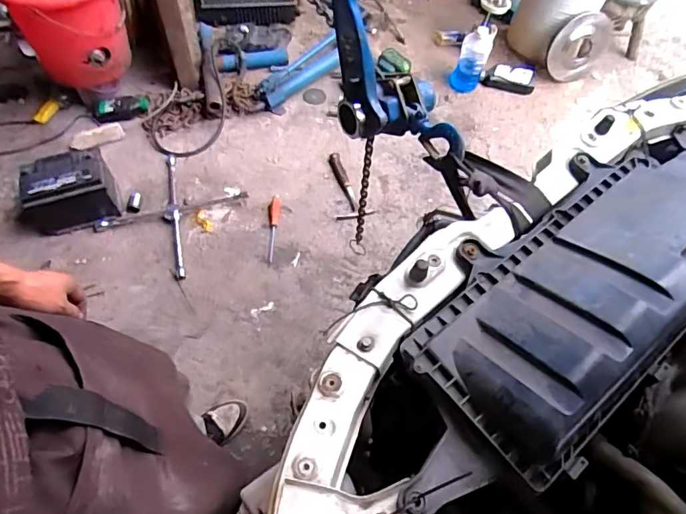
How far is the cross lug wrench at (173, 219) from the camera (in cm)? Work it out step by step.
Opposite edges: (246, 192), (177, 280)
Actual size across the line of sight ≈ 37.5 cm
Size in the image = sqrt((246 - 177)^2 + (280 - 192)^2) = 112 px
Focal length ≈ 500 px
Depth = focal length * actual size / size in the image = 500 * 37.5 / 112 = 167.4 cm
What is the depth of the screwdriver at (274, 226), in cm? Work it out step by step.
Opposite edges: (274, 196), (272, 263)
Actual size across the line of sight ≈ 21.9 cm
Size in the image = sqrt((274 - 272)^2 + (263 - 196)^2) = 67 px
Depth = focal length * actual size / size in the image = 500 * 21.9 / 67 = 163.4 cm
